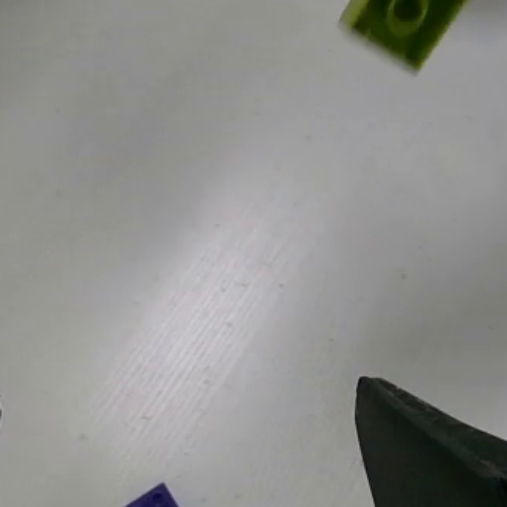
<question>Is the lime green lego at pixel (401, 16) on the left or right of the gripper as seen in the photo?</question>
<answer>right</answer>
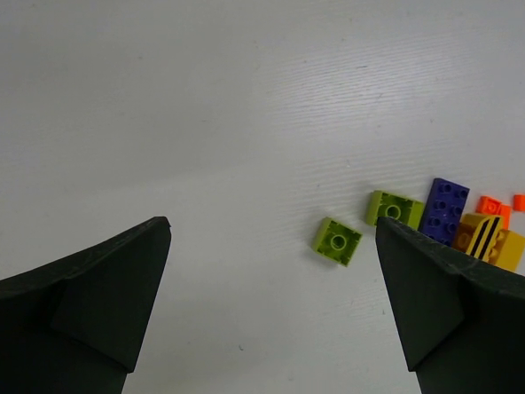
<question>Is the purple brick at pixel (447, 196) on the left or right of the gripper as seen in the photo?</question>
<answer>right</answer>
